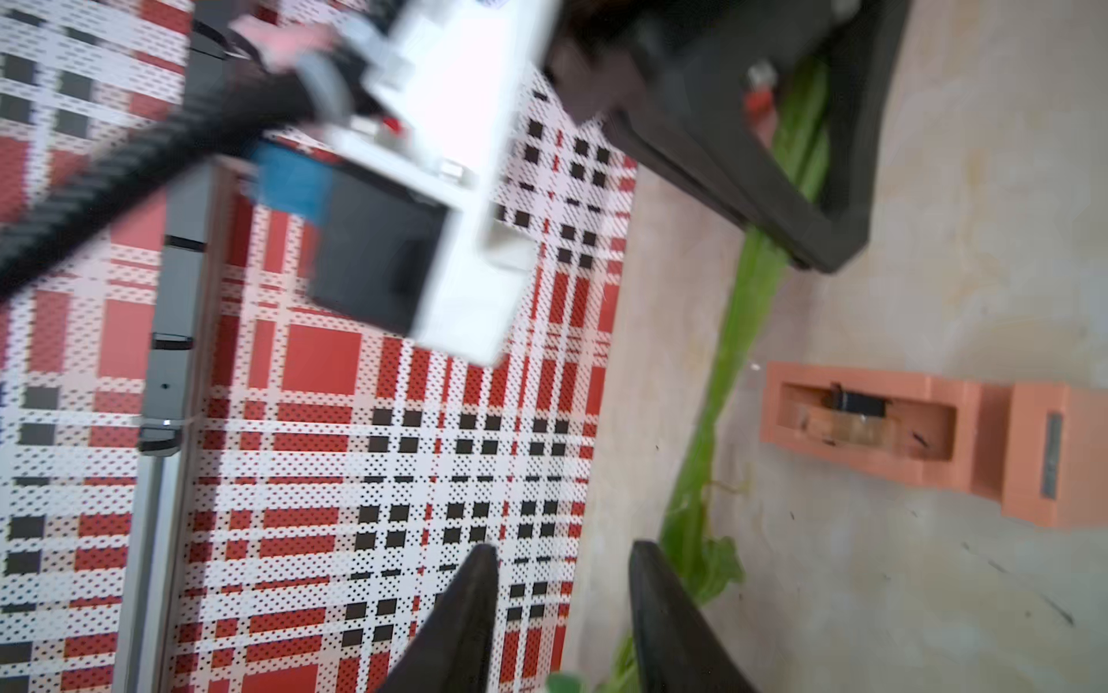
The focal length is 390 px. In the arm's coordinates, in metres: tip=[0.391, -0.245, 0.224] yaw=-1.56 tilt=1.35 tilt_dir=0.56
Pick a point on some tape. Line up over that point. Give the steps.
Tape: at (899, 443)
Going straight down, the gripper lands at: (1012, 565)
Offset right in the image ≈ 0.001 m
Offset up in the image ≈ 0.045 m
Image right, in the arm's axes = (cos(yaw), sin(yaw)) = (cos(-1.56), sin(-1.56)) = (0.011, -1.000)
Image up, in the arm's axes = (-sin(yaw), cos(yaw)) = (1.000, 0.011)
Move = offset right × image right + offset up × image up = 0.001 × (0.011, -1.000) + 0.045 × (1.000, 0.011) = (0.045, -0.001) m
New position = tip + move = (0.391, -0.245) + (0.045, -0.001) = (0.436, -0.246) m
Length of the move = √(0.045² + (-0.001)²) = 0.045 m
Lined up to begin with (within 0.02 m)? 0.045 ≥ 0.02, so no
